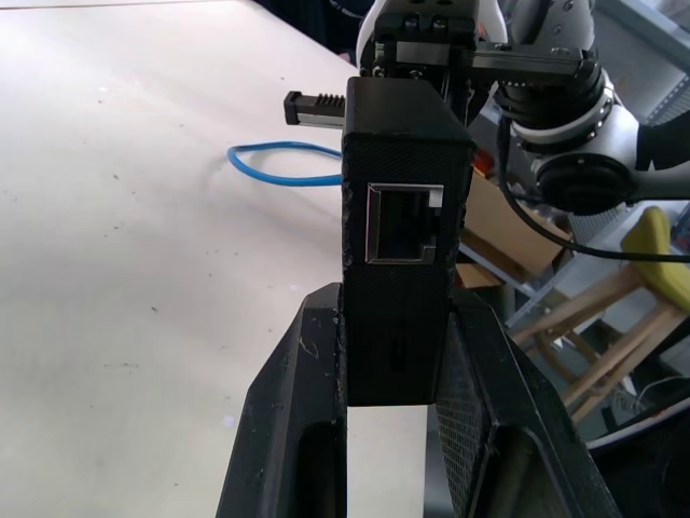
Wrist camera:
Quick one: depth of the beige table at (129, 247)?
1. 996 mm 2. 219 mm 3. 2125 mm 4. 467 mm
2
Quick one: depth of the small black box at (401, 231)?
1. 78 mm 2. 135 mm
1
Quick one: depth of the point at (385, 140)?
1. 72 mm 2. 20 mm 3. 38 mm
1
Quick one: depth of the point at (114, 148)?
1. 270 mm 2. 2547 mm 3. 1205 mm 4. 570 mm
1
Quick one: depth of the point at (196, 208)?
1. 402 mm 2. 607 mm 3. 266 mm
3
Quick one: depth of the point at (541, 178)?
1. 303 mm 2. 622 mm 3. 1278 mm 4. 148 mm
1
